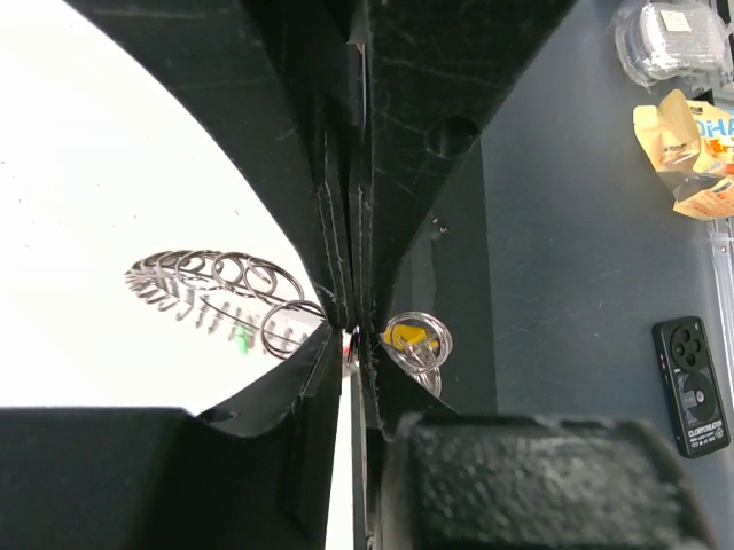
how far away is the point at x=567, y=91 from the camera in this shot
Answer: about 22.6 inches
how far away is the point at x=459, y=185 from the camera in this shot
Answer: about 19.6 inches
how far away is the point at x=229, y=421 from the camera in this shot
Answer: about 2.7 inches
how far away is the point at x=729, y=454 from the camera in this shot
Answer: about 23.0 inches
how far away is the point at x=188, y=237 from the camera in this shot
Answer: about 15.6 inches
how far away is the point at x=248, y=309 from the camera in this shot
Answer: about 16.0 inches
